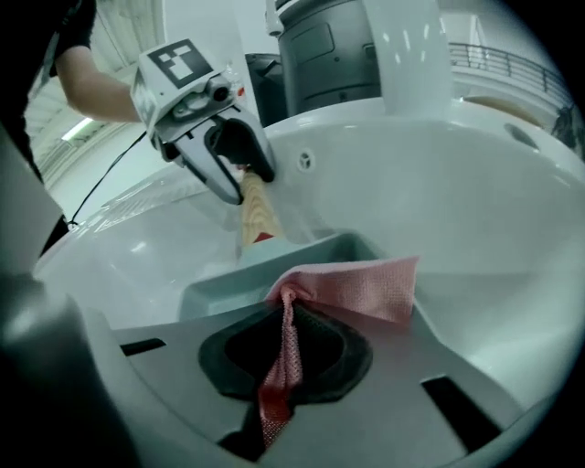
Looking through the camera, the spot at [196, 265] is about 0.167 metres away.
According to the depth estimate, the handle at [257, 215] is 0.133 metres from the camera.
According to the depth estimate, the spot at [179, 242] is 0.164 metres from the camera.
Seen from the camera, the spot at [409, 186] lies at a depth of 0.066 metres.
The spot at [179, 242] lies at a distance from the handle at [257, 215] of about 0.131 metres.
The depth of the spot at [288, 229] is 0.191 metres.
